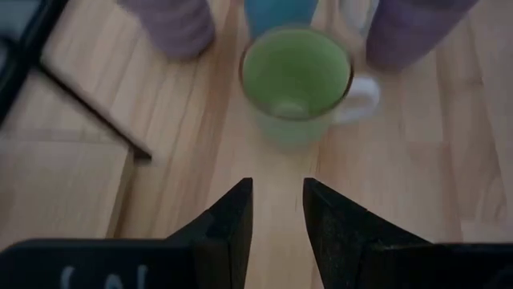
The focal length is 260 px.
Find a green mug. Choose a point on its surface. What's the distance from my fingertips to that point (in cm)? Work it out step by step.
Where the fingertips would meet: pixel (282, 192), depth ≈ 11.0 cm
Green mug: pixel (298, 79), depth ≈ 26.4 cm
Forward = object depth - fingertip depth = 26.4 - 11.0 = 15.4 cm
Right of the fingertips ≈ 3.1 cm
Down from the fingertips ≈ -8.8 cm
Total distance = √(forward² + right² + down²) = √(15.4² + 3.1² + (-8.8)²) = 18.0 cm
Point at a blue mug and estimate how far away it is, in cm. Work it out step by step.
Pixel: (269, 13)
Edge pixels: (247, 19), (311, 19)
Size in the image = 311 - 247 = 64 px
Physical size ≈ 7.0 cm
Distance from the camera = focal length · physical size / size in the image = 260 · 7.0 / 64 = 28.4 cm
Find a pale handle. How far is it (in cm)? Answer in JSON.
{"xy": [364, 89], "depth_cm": 22.5}
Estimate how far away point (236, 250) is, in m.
0.066
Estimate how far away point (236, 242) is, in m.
0.067
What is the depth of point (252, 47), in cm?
21.4
